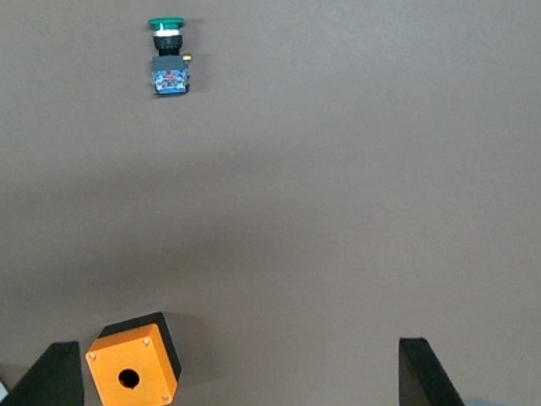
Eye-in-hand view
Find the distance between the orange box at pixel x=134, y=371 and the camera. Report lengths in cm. 58.5
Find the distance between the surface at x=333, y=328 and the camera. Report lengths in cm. 63.1
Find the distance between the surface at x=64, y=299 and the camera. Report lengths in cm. 62.6
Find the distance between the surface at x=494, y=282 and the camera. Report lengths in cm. 61.6
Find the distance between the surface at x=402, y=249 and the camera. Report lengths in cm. 60.9
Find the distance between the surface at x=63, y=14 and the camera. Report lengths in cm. 55.5
